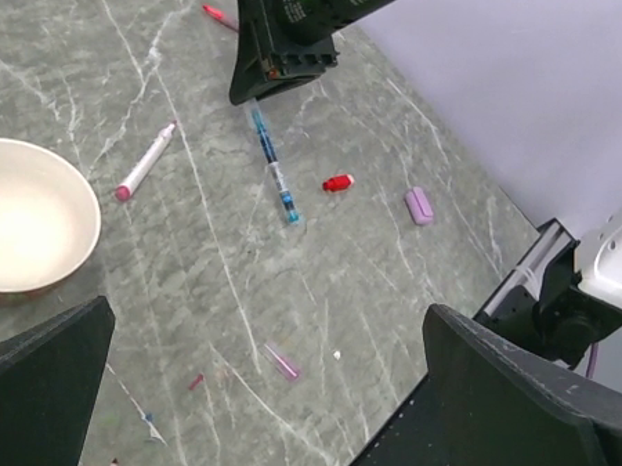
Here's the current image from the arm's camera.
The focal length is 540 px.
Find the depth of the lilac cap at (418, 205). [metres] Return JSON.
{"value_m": 0.645}

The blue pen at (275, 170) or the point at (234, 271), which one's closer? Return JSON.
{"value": "point at (234, 271)"}

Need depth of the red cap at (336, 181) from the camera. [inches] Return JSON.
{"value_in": 23.3}

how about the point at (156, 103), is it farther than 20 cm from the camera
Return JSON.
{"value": true}

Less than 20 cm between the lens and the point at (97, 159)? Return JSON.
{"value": false}

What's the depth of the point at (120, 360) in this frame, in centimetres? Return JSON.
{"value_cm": 38.7}

